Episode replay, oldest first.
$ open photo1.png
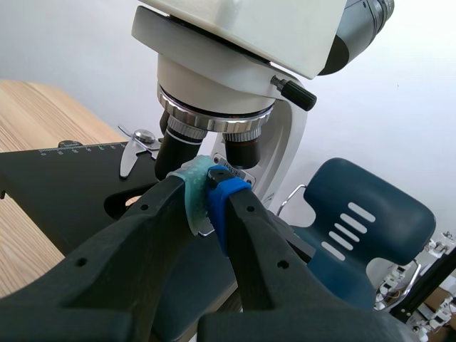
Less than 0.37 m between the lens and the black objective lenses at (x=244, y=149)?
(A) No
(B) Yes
(B)
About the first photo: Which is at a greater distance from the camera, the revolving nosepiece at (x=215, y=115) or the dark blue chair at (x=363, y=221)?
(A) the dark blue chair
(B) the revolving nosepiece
(A)
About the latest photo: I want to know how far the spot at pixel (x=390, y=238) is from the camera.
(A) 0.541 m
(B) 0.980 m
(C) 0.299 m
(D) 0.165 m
(B)
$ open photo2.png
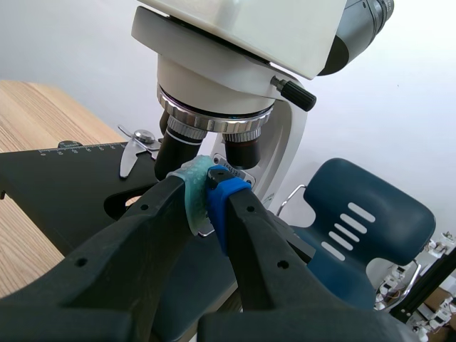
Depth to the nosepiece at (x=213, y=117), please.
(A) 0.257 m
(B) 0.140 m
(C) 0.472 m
(B)
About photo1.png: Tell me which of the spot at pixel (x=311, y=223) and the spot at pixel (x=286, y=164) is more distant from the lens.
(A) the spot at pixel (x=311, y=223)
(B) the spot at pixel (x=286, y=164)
(A)
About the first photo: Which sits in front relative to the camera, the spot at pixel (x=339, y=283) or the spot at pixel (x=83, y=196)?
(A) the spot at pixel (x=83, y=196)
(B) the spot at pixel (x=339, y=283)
(A)
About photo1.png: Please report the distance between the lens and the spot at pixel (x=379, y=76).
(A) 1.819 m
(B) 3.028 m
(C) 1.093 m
(C)
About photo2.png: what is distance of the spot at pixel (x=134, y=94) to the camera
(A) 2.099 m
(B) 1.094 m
(B)
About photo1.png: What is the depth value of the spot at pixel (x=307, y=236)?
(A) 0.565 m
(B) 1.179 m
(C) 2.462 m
(B)
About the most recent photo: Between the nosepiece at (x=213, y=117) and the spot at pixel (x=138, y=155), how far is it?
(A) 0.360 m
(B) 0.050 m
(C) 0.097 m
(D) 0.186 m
(C)
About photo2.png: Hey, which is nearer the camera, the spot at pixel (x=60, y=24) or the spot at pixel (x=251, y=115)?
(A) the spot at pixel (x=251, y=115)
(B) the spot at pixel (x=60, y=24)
(A)
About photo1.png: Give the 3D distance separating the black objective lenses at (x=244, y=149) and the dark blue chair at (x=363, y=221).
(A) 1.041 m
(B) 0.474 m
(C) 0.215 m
(A)
